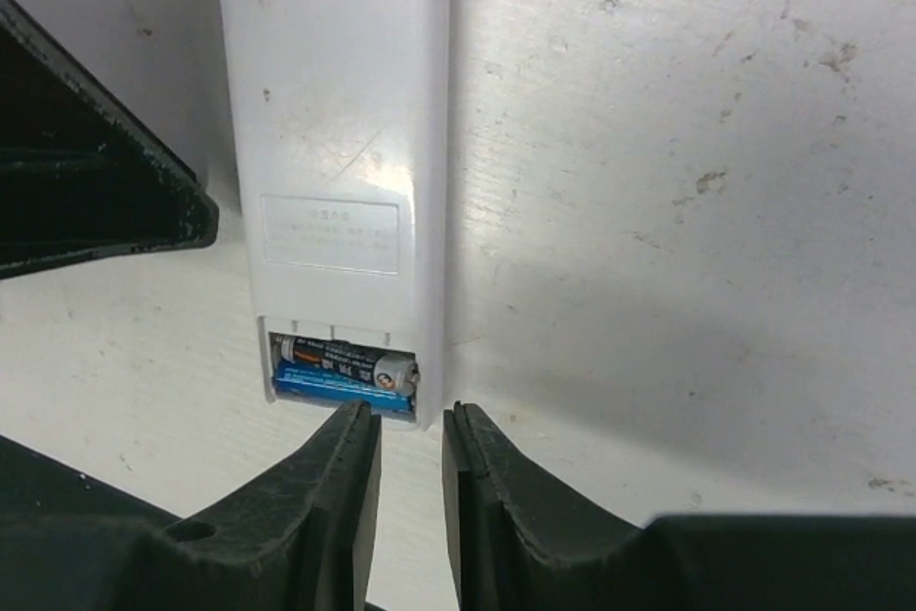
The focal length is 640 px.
### Trimming the image from the bottom edge upward, which of the batteries or the remote control stays visible longer?
The remote control

### If someone viewed this photo upside down, would the batteries look higher than the remote control to them?
Yes

